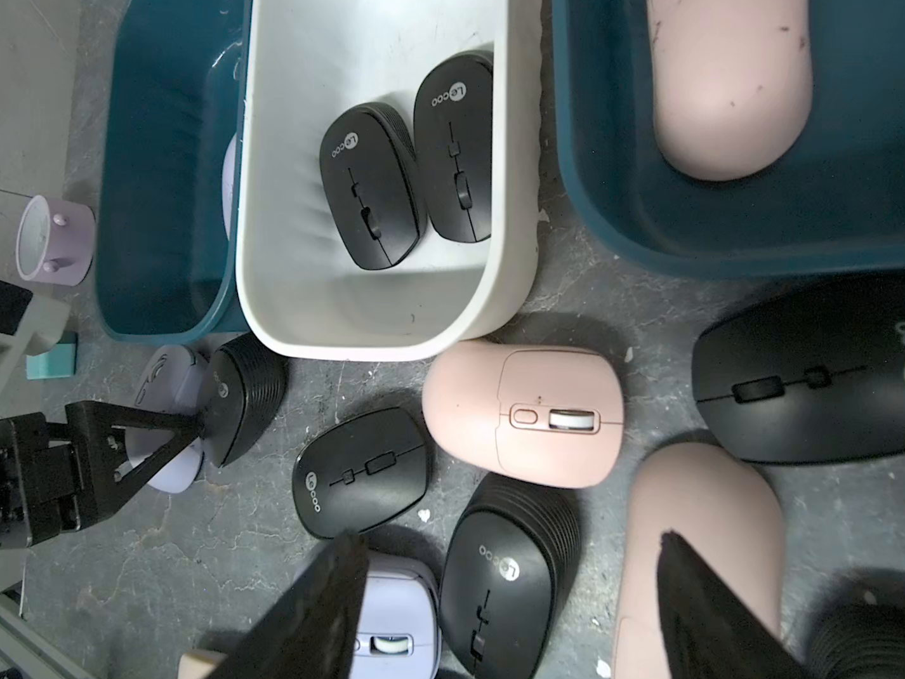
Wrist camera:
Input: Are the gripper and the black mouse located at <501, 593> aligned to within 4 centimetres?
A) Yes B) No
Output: B)
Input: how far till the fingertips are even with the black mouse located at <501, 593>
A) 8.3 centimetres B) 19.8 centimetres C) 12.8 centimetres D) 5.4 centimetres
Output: D)
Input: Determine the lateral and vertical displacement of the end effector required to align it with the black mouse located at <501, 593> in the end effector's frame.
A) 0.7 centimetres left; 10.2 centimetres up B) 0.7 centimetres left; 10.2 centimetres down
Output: B)
